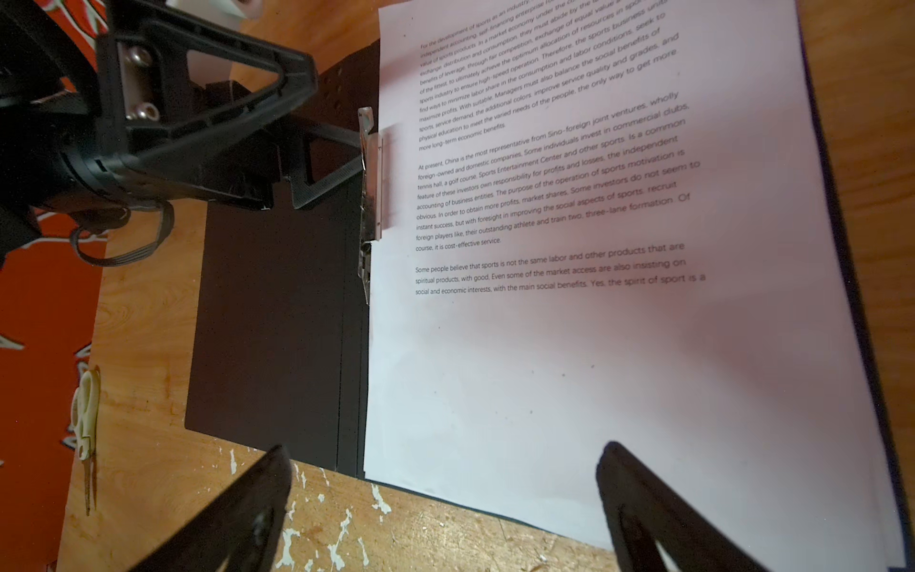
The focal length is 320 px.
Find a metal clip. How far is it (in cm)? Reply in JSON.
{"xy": [370, 227], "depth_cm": 22.1}
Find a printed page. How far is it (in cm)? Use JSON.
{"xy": [608, 291], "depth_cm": 14.8}
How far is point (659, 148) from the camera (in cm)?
14.4
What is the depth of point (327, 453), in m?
0.228
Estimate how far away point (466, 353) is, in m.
0.180
